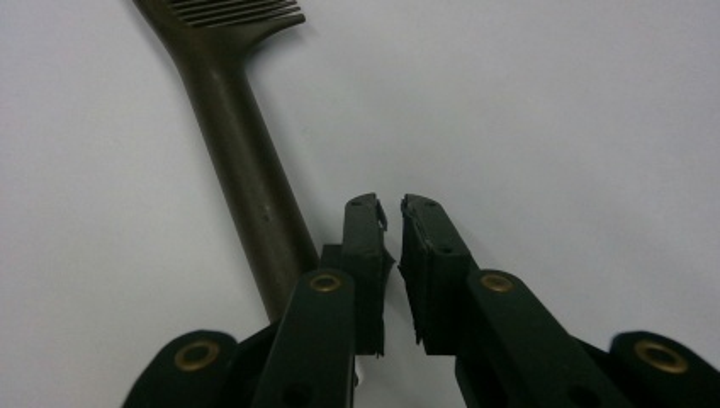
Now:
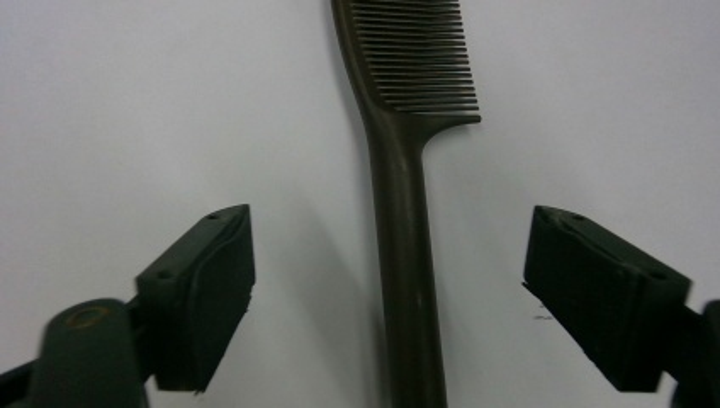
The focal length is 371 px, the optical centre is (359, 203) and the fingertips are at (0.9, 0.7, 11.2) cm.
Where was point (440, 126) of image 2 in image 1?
[260, 34]
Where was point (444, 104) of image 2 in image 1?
[257, 11]
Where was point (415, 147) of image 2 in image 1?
[232, 59]
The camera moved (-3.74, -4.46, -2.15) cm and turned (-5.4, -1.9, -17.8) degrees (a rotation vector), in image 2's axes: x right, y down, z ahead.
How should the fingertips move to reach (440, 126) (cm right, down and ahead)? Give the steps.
In image 1: (260, 34)
Lens distortion: small
Corrected for the turn = (260, 34) rotated by (5.4, 1.9, 17.8) degrees = (332, -30)
Parallax in y = -30 − 126 = -156 px
Pixels from centre = -30 − 203 = -233 px
Depth = (focal length × move down − pixels from centre × move ahead) / parallax = (371 × (-4.46) − (-233) × (-2.15)) / (-156) = (-1654.66 − 500.95) / (-156) = -2155.61 / (-156) = 13.8 cm
Right of the camera = (x − centre x) × depth / focal length = (440 − 359) × 13.8 / 371 = 3.0 cm
Down from the camera = (y − centre y) × depth / focal length = (126 − 203) × 13.8 / 371 = -2.9 cm
From the fingertips = (right, down, depth) − fingertips = (3.0, -2.9, 13.8) − (0.9, 0.7, 11.2) = (2.1, -3.6, 2.6) cm
Between the fingers? no
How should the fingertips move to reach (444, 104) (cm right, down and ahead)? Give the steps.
In image 1: (257, 11)
Lens distortion: small
Corrected for the turn = (257, 11) rotated by (5.4, 1.9, 17.8) degrees = (337, -56)
Parallax in y = -56 − 104 = -160 px
Pixels from centre = -56 − 203 = -259 px
Depth = (focal length × move down − pixels from centre × move ahead) / parallax = (371 × (-4.46) − (-259) × (-2.15)) / (-160) = (-1654.66 − 556.85) / (-160) = -2211.51 / (-160) = 13.8 cm
Right of the camera = (x − centre x) × depth / focal length = (444 − 359) × 13.8 / 371 = 3.2 cm
Down from the camera = (y − centre y) × depth / focal length = (104 − 203) × 13.8 / 371 = -3.7 cm
From the fingertips = (right, down, depth) − fingertips = (3.2, -3.7, 13.8) − (0.9, 0.7, 11.2) = (2.3, -4.4, 2.6) cm
Between the fingers? no
